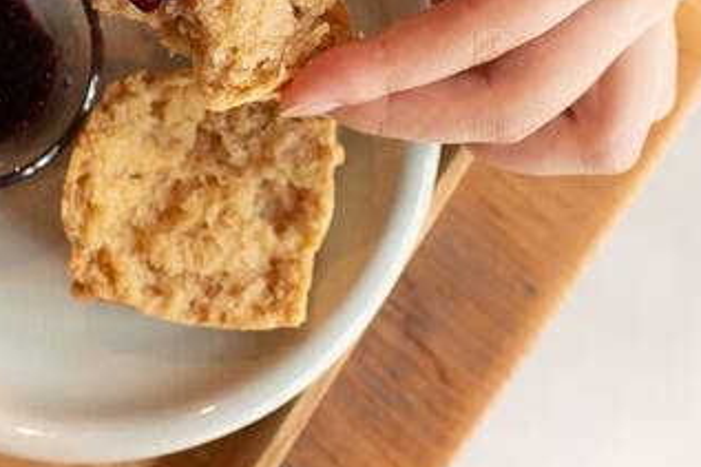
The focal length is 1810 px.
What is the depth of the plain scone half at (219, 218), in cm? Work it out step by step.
Edges: (66, 168), (324, 239)
Physical size ≈ 6.1 cm
Size in the image = √((324 - 66)² + (239 - 168)²) = 268 px
Depth = focal length × physical size / size in the image = 1810 × 6.1 / 268 = 41.2 cm
